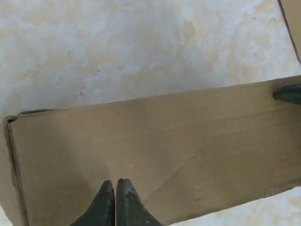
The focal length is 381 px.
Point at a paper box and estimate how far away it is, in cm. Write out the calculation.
Position in the image: (196, 143)
Opposite edges: (195, 91), (215, 211)
Span in pixels = sqrt((215 - 195)**2 + (211 - 91)**2) = 122 px
Actual span ~ 5.9 cm
Depth = focal length * actual span / span in pixels = 381 * 5.9 / 122 = 18.4 cm
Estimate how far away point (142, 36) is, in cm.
38.1
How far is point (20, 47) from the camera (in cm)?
33.8
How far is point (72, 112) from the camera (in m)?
0.17
